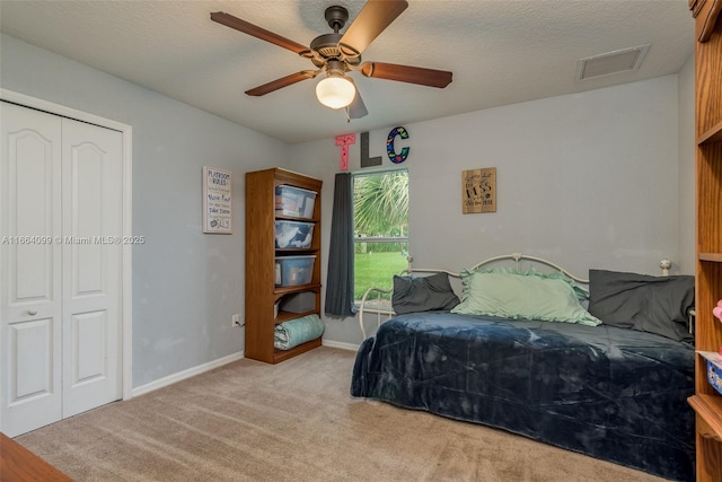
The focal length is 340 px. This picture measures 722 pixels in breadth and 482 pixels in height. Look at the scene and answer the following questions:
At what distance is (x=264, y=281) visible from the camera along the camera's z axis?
11.1ft

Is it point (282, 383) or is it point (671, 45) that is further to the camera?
point (282, 383)

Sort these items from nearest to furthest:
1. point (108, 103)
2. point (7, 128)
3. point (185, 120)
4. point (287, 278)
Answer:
point (7, 128) < point (108, 103) < point (185, 120) < point (287, 278)

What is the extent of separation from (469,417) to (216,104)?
3.12 metres

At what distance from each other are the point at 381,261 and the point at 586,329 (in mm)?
1960

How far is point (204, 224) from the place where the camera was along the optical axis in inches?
123

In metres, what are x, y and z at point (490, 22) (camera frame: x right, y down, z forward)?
(0.70, -1.19, 1.87)

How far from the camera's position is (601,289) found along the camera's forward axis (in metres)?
2.49

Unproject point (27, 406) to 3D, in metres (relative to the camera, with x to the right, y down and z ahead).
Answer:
(-2.03, 1.01, 2.10)

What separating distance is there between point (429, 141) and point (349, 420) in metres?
2.53

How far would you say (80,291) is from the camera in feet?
7.71

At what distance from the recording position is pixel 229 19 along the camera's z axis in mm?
1440

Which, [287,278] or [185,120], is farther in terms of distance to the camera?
[287,278]

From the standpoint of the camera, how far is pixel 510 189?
9.91 feet

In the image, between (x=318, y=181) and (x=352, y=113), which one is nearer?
(x=352, y=113)

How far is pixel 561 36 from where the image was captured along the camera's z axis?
201 cm

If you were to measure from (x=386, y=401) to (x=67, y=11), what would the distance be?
3016 mm

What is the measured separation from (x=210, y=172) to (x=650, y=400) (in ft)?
11.5

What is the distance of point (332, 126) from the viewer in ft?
11.6

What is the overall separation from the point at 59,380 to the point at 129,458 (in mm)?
859

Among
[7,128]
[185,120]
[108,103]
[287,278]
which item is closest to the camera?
[7,128]

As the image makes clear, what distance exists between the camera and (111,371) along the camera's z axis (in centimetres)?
250

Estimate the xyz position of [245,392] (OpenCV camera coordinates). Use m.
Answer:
(-0.89, 1.17, 2.67)
